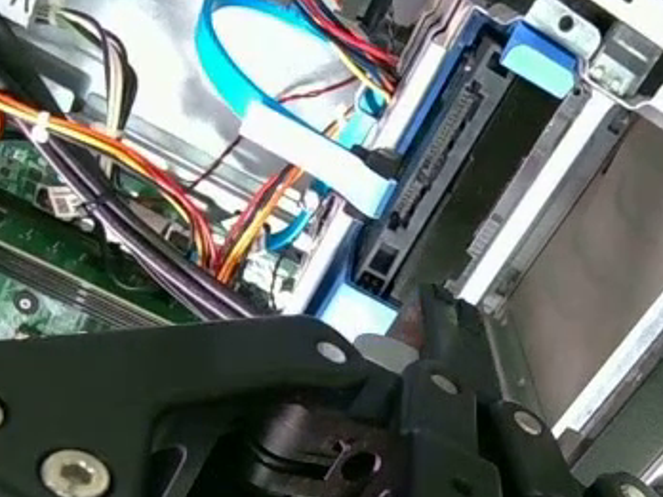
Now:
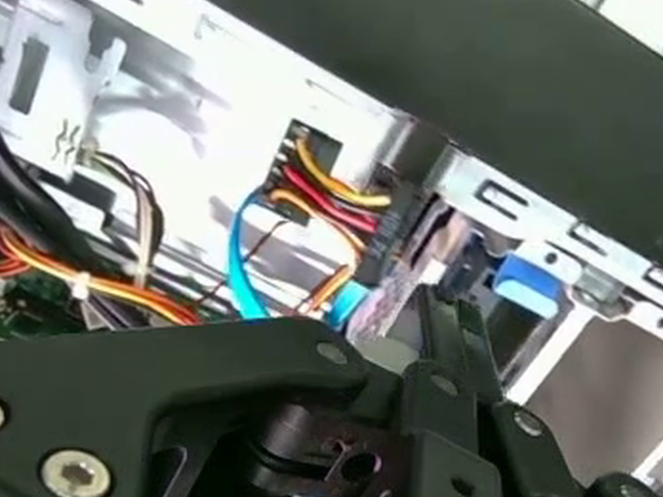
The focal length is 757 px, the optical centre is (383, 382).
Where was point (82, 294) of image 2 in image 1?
[41, 137]
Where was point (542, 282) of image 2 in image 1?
[556, 55]
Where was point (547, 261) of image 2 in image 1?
[562, 28]
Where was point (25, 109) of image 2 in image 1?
out of view
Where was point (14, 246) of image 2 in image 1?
out of view
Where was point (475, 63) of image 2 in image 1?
out of view
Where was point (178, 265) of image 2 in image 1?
[154, 158]
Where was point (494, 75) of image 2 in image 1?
out of view
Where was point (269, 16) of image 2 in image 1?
out of view
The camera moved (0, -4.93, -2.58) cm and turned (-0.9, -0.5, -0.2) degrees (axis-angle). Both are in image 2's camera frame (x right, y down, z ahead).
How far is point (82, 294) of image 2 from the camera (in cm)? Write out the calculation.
In image 1: (41, 137)
Lens distortion: small
Corrected for the turn = (41, 137) rotated by (0.9, 0.5, 0.2) degrees = (48, 124)
Shift in y = 124 − 294 = -170 px
Pixels from centre = 124 − 382 = -258 px
Depth = (focal length × move down − pixels from centre × move ahead) / shift = (757 × (-4.93) − (-258) × (-2.58)) / (-170) = (-3732.01 − 665.64) / (-170) = -4397.65 / (-170) = 25.9 cm
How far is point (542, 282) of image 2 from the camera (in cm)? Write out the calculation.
In image 1: (556, 55)
Lens distortion: small
Corrected for the turn = (556, 55) rotated by (0.9, 0.5, 0.2) degrees = (565, 41)
Shift in y = 41 − 282 = -241 px
Pixels from centre = 41 − 382 = -341 px
Depth = (focal length × move down − pixels from centre × move ahead) / shift = (757 × (-4.93) − (-341) × (-2.58)) / (-241) = (-3732.01 − 879.78) / (-241) = -4611.79 / (-241) = 19.1 cm
